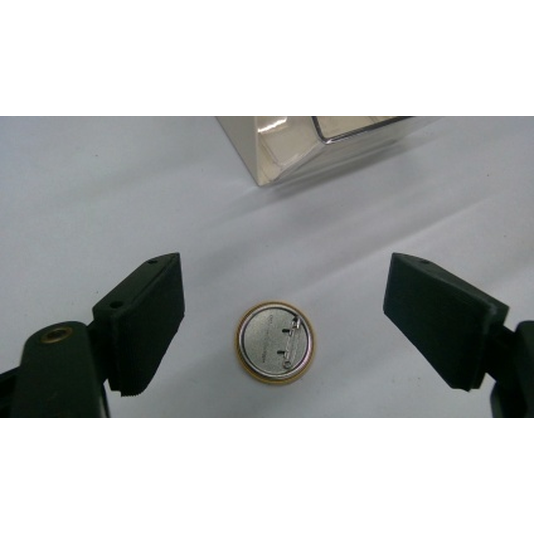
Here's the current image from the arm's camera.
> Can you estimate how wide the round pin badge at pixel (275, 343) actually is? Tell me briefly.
4.2 cm wide.
